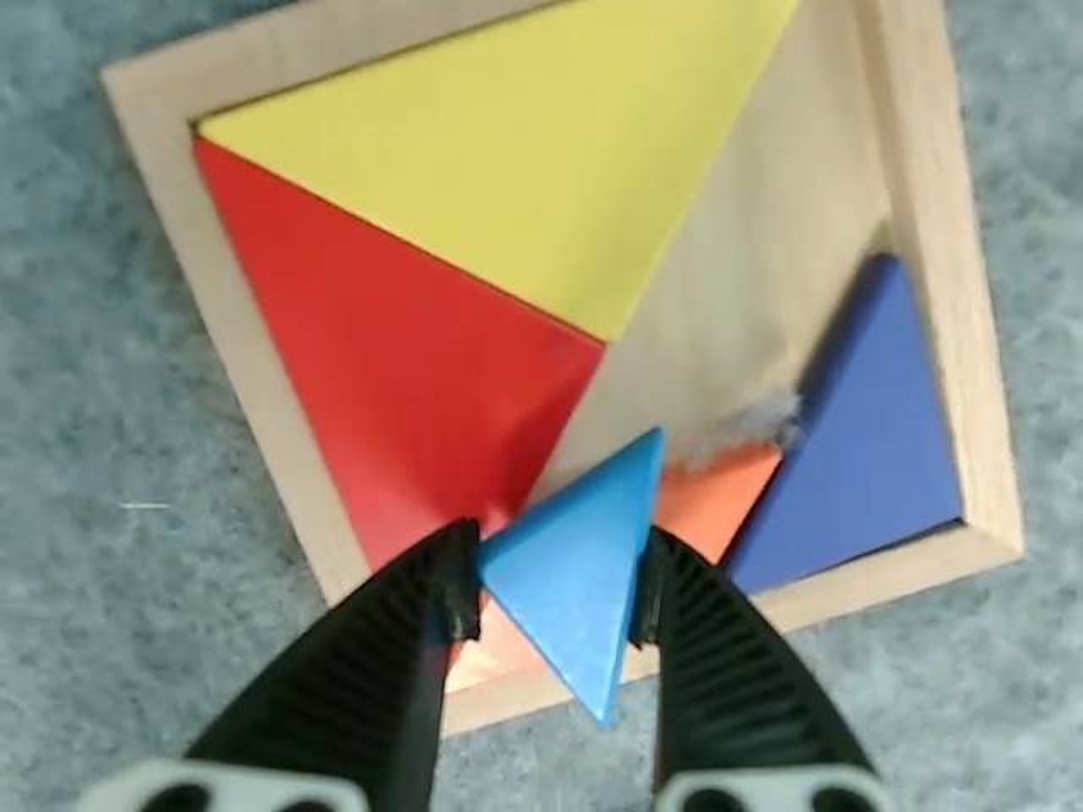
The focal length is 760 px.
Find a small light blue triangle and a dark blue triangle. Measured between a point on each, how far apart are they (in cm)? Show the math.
Small light blue triangle: pixel (574, 574), depth: about 11.2 cm
Dark blue triangle: pixel (855, 440), depth: about 13.0 cm
Offset across the image: about 5.1 cm
Depth offset = 13.0 - 11.2 = 1.8 cm
Distance = sqrt(offset across the image^2 + depth offset^2) = sqrt(5.1^2 + 1.8^2) = 5.4 cm
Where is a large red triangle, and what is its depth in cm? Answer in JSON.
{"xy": [388, 374], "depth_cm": 11.8}
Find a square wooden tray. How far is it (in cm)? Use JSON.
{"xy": [185, 203], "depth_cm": 11.1}
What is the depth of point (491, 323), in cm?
11.8
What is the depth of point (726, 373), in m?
0.13
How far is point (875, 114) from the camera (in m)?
0.12
